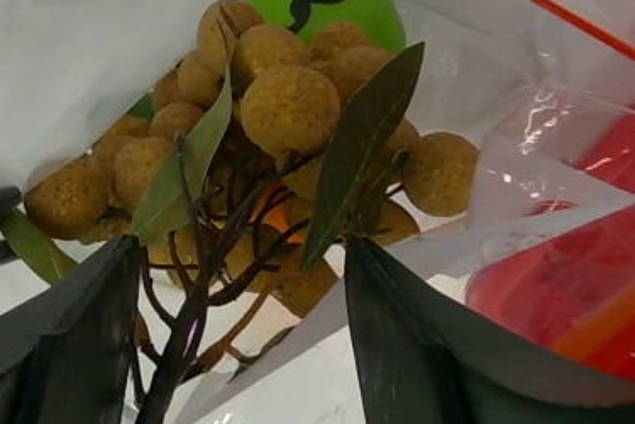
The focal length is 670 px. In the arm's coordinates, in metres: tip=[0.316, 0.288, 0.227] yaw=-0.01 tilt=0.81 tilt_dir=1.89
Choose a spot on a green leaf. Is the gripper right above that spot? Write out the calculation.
Green leaf: at (378, 106)
Where the gripper would land: (261, 234)
Error right in the picture ~ 0.028 m
Error up in the picture ~ 0.031 m
Picture right, in the arm's axes = (cos(yaw), sin(yaw)) = (cos(-0.01), sin(-0.01)) = (1.000, -0.010)
Picture up, in the arm's axes = (-sin(yaw), cos(yaw)) = (0.010, 1.000)
Move = error right * picture right + error up * picture up = 0.028 * (1.000, -0.010) + 0.031 * (0.010, 1.000) = (0.028, 0.031) m
Target = tip + move = (0.316, 0.288) + (0.028, 0.031) = (0.344, 0.319) m
Distance to move = sqrt(0.028**2 + 0.031**2) = 0.042 m
Lined up (within 0.02 m)? 0.042 >= 0.02, so no
